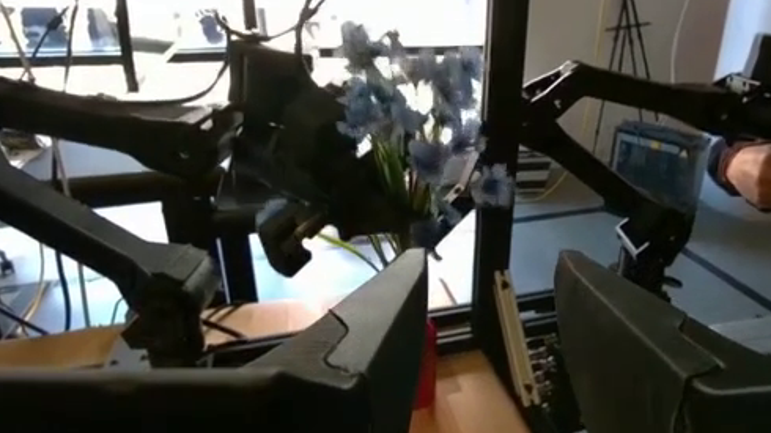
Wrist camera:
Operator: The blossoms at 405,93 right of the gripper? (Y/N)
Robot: N
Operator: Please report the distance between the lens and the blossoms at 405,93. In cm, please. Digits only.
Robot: 34.1
